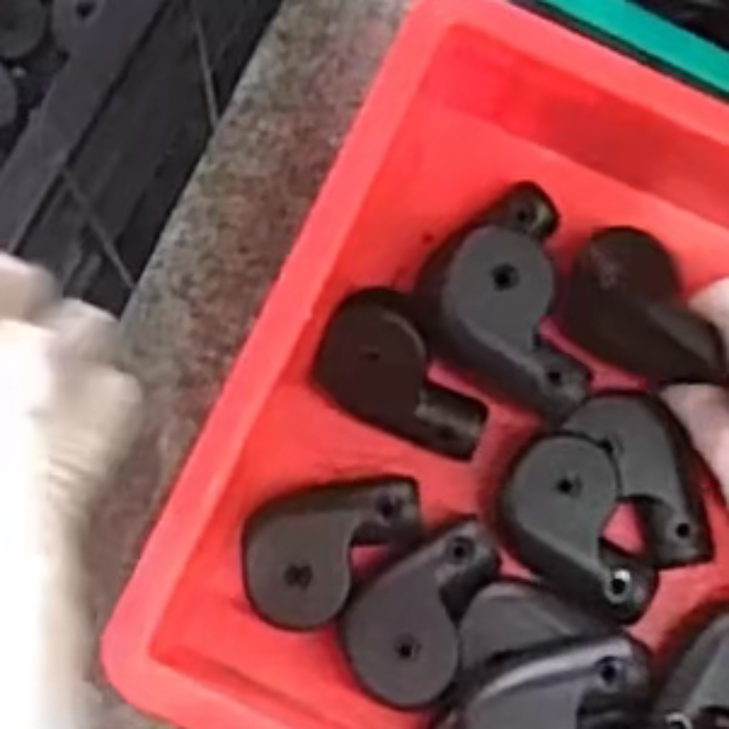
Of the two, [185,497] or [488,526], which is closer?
[185,497]

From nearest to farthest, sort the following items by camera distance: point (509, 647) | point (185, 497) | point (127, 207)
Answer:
point (185, 497)
point (509, 647)
point (127, 207)

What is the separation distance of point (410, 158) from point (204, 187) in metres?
0.083

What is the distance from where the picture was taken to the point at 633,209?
0.564 metres

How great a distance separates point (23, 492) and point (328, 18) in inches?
12.02

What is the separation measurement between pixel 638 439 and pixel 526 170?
0.368 feet

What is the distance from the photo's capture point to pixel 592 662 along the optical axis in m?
0.507

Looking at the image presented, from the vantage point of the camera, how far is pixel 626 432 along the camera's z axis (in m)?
0.550

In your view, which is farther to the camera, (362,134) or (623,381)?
(623,381)

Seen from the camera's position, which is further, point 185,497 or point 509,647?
point 509,647

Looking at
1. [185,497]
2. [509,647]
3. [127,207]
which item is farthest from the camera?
[127,207]

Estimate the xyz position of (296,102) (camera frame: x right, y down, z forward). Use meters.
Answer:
(-0.027, -0.106, 0.587)

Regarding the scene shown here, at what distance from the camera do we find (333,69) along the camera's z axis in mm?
590

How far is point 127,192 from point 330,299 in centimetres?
10.6

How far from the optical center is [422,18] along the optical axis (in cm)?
50.4

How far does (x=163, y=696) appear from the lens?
0.471 m

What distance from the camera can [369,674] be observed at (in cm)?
53.2

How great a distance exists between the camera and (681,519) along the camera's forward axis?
1.785 ft

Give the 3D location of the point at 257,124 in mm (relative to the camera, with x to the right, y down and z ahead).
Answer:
(-43, -96, 584)

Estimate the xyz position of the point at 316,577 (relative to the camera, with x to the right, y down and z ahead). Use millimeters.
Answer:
(-18, 77, 541)

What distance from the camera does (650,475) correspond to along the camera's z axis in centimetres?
54.7

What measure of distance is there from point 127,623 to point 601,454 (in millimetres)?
185

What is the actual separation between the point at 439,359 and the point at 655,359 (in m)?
0.081
